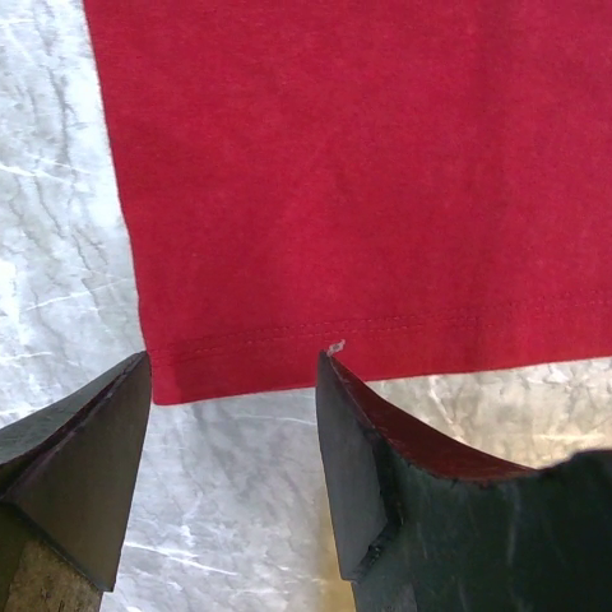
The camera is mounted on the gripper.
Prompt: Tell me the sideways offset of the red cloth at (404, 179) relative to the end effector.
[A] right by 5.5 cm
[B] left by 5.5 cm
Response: A

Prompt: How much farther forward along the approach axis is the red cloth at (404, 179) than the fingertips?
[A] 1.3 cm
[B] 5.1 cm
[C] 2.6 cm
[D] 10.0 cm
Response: B

